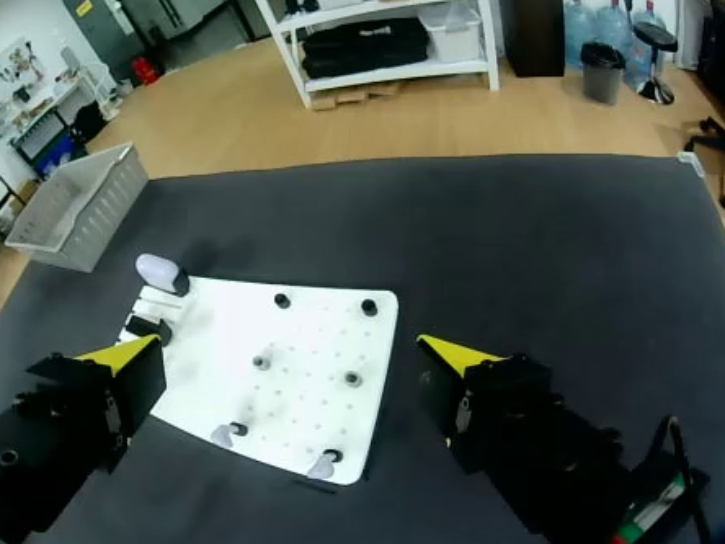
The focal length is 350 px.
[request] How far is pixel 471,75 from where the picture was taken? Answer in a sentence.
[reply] The depth is 5.7 ft.
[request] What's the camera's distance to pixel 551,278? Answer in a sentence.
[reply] It's about 0.9 ft away.
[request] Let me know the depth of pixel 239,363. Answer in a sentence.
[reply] Its depth is about 0.9 ft.
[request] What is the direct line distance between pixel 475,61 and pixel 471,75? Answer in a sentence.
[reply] It's about 0.7 ft.
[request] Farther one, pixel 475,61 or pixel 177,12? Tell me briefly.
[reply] Pixel 177,12.
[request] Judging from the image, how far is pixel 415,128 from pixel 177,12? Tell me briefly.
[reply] About 11.4 ft apart.
